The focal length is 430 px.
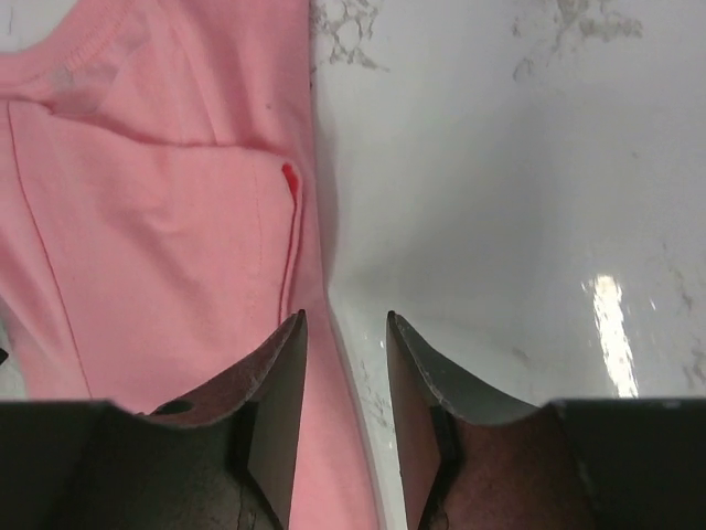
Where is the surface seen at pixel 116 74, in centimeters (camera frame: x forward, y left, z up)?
(18.8, 10.3, 8.4)

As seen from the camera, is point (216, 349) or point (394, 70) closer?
point (394, 70)

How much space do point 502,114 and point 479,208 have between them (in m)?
0.030

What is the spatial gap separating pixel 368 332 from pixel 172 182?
0.104m

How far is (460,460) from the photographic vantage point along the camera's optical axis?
53 mm

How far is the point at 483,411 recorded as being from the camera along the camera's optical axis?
71 mm

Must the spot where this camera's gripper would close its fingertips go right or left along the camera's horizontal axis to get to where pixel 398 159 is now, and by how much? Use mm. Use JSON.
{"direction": "right", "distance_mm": 18}

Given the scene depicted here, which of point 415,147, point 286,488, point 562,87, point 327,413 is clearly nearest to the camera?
point 286,488

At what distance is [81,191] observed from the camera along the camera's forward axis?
204mm

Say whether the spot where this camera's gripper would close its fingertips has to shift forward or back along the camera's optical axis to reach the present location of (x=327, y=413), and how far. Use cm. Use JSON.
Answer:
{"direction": "forward", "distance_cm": 3.2}

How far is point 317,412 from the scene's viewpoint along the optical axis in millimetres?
182

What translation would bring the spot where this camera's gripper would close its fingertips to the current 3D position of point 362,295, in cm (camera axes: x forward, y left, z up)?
(1.5, -0.6, 1.0)

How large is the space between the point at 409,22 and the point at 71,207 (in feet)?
0.589

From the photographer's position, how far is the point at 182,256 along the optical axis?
0.189 meters

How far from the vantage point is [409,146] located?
14.6cm

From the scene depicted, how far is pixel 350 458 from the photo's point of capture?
181 millimetres

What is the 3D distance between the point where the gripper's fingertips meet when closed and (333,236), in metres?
0.036

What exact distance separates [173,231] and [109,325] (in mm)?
68

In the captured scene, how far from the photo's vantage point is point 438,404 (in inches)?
2.97

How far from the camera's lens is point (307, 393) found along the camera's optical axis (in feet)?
0.593

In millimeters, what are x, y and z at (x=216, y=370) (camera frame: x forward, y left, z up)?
(193, 60, -47)

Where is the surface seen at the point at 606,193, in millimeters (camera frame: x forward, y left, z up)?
(126, -75, 21)

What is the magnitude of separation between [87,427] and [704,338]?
15.2 cm

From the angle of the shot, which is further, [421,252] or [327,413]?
[327,413]

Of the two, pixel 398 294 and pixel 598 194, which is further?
pixel 398 294

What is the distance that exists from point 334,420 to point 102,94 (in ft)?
0.581

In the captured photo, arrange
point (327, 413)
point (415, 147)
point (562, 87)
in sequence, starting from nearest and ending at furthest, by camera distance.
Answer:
point (562, 87)
point (415, 147)
point (327, 413)
